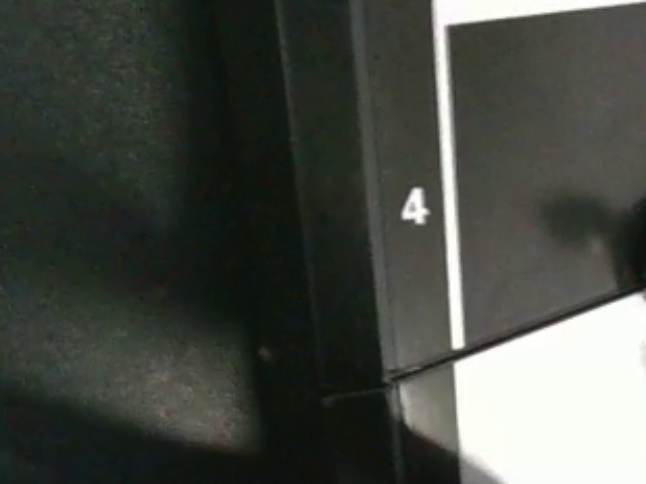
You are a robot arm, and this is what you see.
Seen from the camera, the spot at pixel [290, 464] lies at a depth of 9 cm.
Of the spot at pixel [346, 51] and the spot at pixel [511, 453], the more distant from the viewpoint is the spot at pixel [511, 453].
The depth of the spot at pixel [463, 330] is 9 cm.
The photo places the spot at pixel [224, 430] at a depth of 9 cm.
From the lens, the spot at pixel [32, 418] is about 8 cm away.
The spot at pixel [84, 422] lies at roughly 8 cm from the camera.
